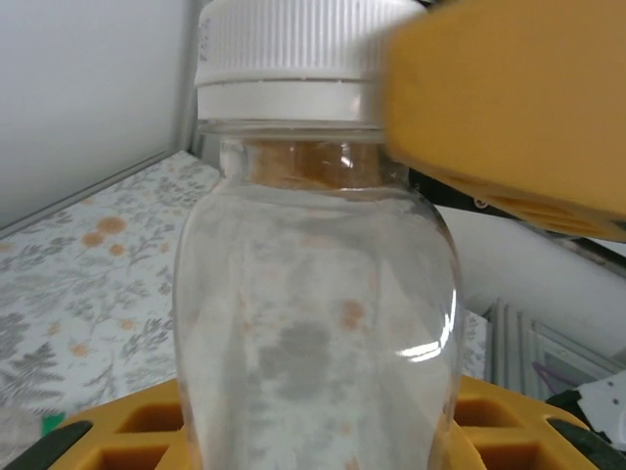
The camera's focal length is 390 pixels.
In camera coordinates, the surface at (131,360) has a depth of 18.0 inches.
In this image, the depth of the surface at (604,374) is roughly 28.6 inches.
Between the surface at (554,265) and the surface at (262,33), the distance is 33.4 inches.
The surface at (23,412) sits 13.7 inches from the camera.
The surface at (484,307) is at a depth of 33.4 inches.
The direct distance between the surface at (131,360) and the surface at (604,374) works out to 32.7 inches.
